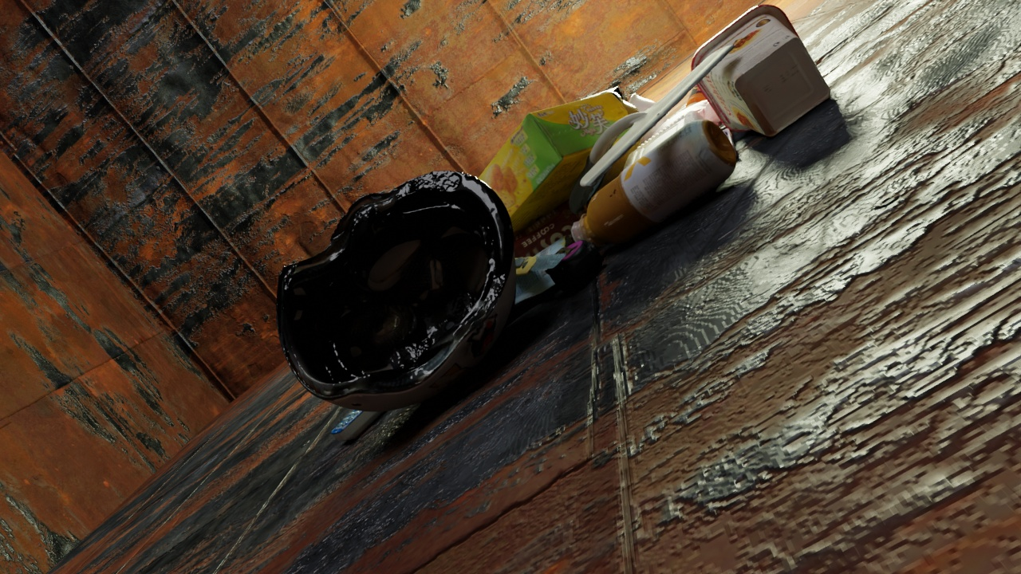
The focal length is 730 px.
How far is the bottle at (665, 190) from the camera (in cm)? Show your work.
Endpoints: (573, 235), (727, 136)
Real size ≈ 19.1 cm
Size in the image = √((727 − 573)² + (235 − 136)²) = 183 px
Depth = focal length × real size / size in the image = 730 × 19.1 / 183 = 76.2 cm
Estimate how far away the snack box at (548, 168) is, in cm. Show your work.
Endpoints: (619, 91), (512, 226)
Real size ≈ 21.7 cm
Size in the image = √((619 − 512)² + (226 − 91)²) = 172 px
Depth = focal length × real size / size in the image = 730 × 21.7 / 172 = 92.1 cm
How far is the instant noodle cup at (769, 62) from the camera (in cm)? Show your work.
Endpoints: (726, 26), (794, 122)
Real size ≈ 12.7 cm
Size in the image = √((794 − 726)² + (122 − 26)²) = 118 px
Depth = focal length × real size / size in the image = 730 × 12.7 / 118 = 78.6 cm
